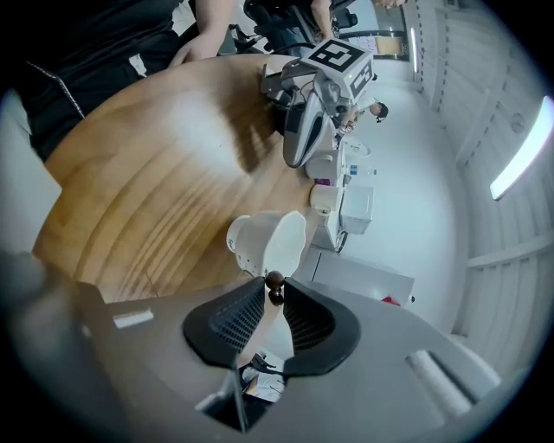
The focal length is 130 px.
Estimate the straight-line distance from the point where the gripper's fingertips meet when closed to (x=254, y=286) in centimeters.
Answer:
1.9

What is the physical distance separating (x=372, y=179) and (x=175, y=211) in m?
2.221

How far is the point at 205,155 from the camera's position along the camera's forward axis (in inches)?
5.30

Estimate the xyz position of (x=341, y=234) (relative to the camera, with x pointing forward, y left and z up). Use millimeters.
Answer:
(1350, -712, -175)

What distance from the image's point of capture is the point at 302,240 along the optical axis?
200 millimetres

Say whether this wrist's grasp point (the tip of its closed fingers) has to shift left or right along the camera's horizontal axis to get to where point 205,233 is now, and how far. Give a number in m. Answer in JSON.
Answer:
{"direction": "left", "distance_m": 0.086}

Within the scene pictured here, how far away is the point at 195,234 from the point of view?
0.477ft

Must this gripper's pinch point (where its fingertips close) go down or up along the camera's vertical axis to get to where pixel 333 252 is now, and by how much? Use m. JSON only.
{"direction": "down", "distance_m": 0.329}

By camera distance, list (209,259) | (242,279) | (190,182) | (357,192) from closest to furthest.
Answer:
(190,182) < (209,259) < (242,279) < (357,192)

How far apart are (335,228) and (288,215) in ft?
3.226

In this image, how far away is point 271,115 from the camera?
0.672 ft

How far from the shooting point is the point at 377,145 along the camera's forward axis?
1.736m

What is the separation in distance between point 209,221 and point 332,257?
116.4 cm

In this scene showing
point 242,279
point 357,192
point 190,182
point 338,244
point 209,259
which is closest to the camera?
point 190,182

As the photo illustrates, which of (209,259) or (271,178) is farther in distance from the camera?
(271,178)

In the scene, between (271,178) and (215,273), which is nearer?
(215,273)

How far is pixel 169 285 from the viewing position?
0.403ft

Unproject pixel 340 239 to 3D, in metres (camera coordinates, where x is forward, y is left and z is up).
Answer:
(1.382, -0.720, -0.238)

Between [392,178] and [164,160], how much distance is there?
2333mm

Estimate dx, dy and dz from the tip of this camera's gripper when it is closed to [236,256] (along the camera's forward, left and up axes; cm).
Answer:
(4.7, 4.2, 0.6)

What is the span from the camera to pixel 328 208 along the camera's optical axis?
41.1cm

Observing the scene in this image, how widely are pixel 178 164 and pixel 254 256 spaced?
12.5 cm

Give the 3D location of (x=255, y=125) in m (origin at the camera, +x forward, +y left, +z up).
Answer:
(0.183, 0.034, 0.150)

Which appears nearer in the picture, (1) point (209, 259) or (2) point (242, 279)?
(1) point (209, 259)

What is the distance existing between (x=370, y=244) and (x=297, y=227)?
169.7cm

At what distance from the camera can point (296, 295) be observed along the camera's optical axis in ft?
0.283

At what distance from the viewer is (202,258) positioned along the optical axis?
158 mm
